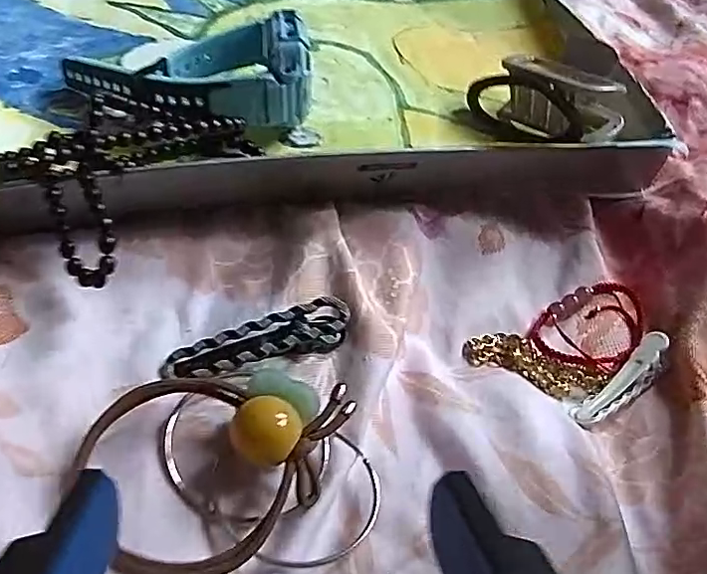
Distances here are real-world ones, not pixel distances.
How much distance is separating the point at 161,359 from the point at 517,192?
163mm

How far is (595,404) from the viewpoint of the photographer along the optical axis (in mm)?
203

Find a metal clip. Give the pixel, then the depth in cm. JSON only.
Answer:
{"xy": [548, 99], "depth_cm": 26.1}

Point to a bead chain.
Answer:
(84, 189)

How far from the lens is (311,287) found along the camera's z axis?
7.78 inches

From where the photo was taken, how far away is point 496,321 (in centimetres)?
22.2

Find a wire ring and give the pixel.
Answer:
(319, 512)

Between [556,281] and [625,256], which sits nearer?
[556,281]

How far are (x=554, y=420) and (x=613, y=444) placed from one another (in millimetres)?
28

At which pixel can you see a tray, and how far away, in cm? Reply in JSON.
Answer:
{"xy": [483, 175], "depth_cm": 23.9}

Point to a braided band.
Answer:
[259, 334]

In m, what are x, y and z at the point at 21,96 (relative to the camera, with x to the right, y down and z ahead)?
(-0.144, -0.087, 0.233)

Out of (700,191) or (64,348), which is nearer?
(64,348)

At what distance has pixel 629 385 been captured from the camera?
208mm

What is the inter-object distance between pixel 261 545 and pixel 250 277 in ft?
0.309

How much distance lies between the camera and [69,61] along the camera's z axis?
0.234 meters

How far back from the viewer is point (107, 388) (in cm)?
16.7

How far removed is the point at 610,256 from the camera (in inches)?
10.54

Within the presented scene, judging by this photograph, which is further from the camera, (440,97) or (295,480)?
(440,97)

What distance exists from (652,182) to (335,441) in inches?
8.49

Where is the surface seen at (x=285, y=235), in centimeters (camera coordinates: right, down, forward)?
(-2.4, -1.8, 21.6)

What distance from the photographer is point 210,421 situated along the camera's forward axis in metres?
0.164

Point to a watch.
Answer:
(254, 71)
